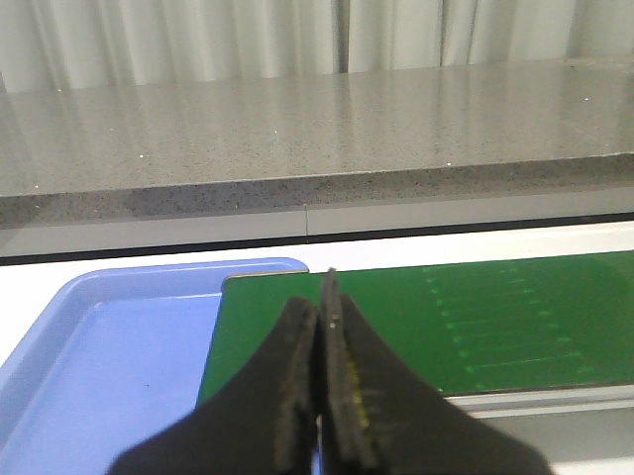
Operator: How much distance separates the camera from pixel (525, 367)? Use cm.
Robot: 31.8 cm
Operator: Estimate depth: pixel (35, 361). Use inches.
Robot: 16.0 in
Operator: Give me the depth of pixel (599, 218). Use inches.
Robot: 24.3 in
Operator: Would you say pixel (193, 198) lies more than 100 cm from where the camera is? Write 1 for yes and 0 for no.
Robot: 0
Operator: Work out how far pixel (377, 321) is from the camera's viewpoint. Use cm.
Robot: 36.4 cm
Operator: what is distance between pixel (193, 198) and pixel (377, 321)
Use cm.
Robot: 28.8 cm
